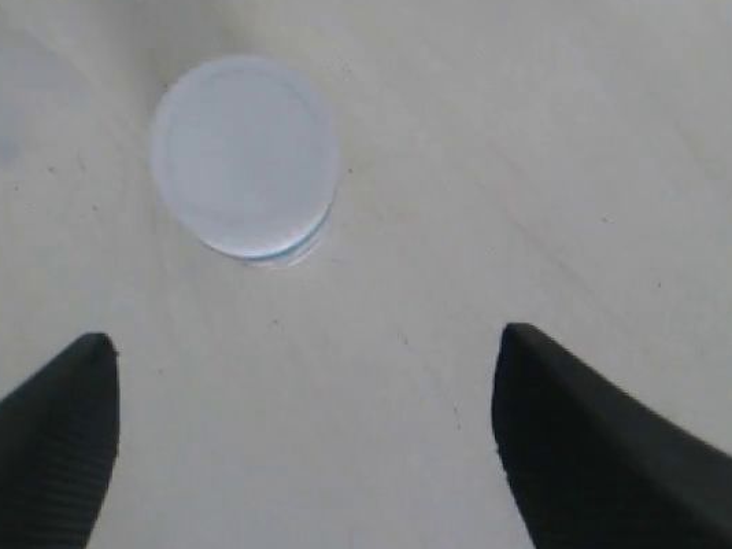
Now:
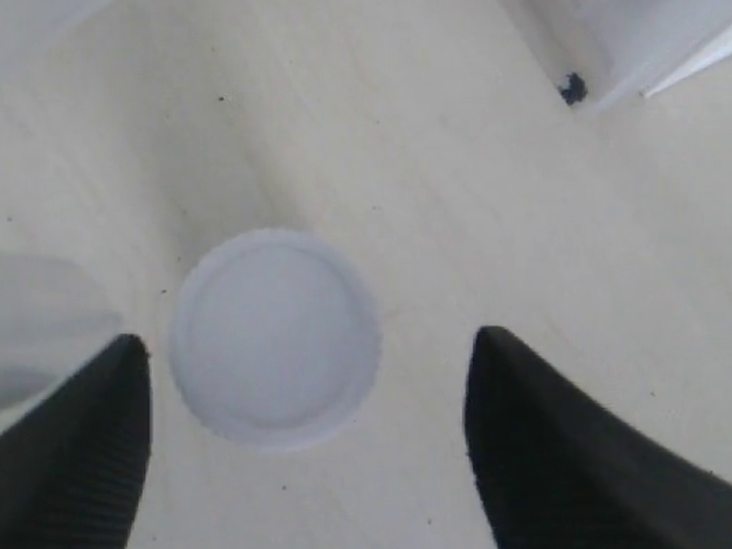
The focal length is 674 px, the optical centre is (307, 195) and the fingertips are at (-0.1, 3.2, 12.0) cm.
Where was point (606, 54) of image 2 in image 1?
out of view
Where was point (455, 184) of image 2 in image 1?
[418, 42]
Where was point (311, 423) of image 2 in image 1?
[282, 220]
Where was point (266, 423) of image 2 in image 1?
[242, 222]
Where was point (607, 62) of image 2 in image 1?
out of view
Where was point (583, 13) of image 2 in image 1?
out of view
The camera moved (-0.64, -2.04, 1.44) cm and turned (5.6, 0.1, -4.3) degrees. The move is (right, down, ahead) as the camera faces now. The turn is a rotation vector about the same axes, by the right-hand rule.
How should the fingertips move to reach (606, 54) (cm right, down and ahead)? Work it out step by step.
In image 1: out of view, so can't triangulate
Depth by eye ≈ 19.6 cm
Right of the camera = (x − centre x) × depth ÷ focal length = (606 − 307) × 19.6 ÷ 674 = 8.7 cm
Down from the camera = (y − centre y) × depth ÷ focal length = (54 − 195) × 19.6 ÷ 674 = -4.1 cm
From the fingertips = (right, down, depth) − fingertips = (8.7, -4.1, 19.6) − (-0.1, 3.2, 12.0) = (8.8, -7.3, 7.6) cm
Between the fingers? no
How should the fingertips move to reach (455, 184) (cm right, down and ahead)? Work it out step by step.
In image 1: (418, 42)
Lens distortion: small
Corrected for the turn = (418, 42) rotated by (-5.6, -0.1, 4.3) degrees = (423, 118)
Disparity in y = 118 − 184 = -66 px
Pixels from centre = 118 − 195 = -77 px
Depth = (focal length × move down − pixels from centre × move ahead) ÷ disparity = (674 × (-2.04) − (-77) × 1.44) ÷ (-66) = (-1374.96 − (-110.88)) ÷ (-66) = -1264.08 ÷ (-66) = 19.2 cm
Right of the camera = (x − centre x) × depth ÷ focal length = (455 − 307) × 19.2 ÷ 674 = 4.2 cm
Down from the camera = (y − centre y) × depth ÷ focal length = (184 − 195) × 19.2 ÷ 674 = -0.3 cm
From the fingertips = (right, down, depth) − fingertips = (4.2, -0.3, 19.2) − (-0.1, 3.2, 12.0) = (4.3, -3.5, 7.2) cm
Between the fingers? no
